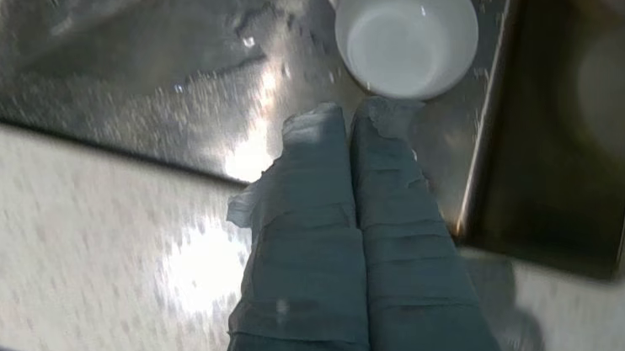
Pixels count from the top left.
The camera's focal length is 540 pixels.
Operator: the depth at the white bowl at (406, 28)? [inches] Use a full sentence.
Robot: The white bowl at (406, 28) lies at roughly 19.9 inches from the camera.
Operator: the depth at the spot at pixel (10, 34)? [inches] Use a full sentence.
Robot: The spot at pixel (10, 34) lies at roughly 19.9 inches from the camera.
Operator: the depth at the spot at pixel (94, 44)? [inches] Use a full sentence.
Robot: The spot at pixel (94, 44) lies at roughly 19.9 inches from the camera.
